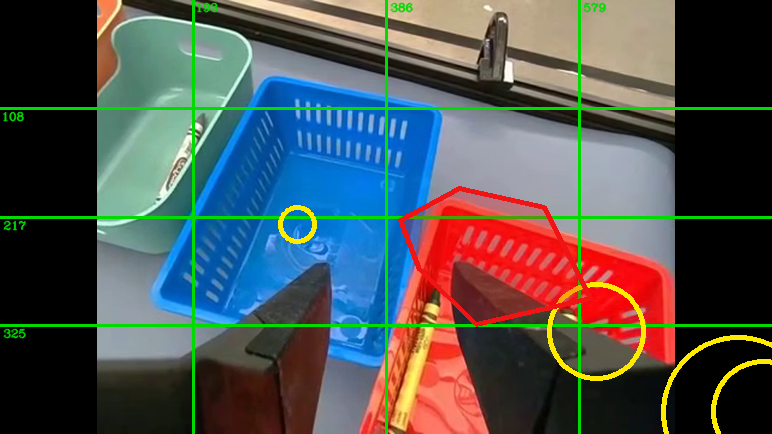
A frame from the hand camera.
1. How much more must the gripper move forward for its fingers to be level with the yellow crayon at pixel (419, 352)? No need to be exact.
7 centimetres
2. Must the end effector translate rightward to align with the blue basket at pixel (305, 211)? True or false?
false
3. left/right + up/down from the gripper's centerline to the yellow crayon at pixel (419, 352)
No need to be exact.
right 2 centimetres / down 9 centimetres
